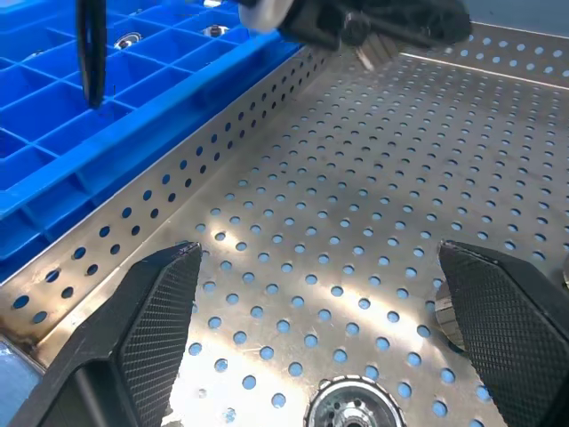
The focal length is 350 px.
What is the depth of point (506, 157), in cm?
27.6
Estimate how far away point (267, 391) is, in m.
0.161
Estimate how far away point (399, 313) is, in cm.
18.8
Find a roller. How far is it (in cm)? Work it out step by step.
Pixel: (351, 412)
Endpoints: (310, 401), (395, 401)
Apparent size = 395 - 310 = 85 px
Actual size ≈ 3.2 cm
Distance from the camera = focal length * actual size / apparent size = 350 * 3.2 / 85 = 13.2 cm
